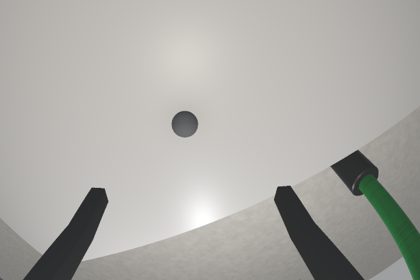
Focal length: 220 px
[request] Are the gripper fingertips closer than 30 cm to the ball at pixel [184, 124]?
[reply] yep
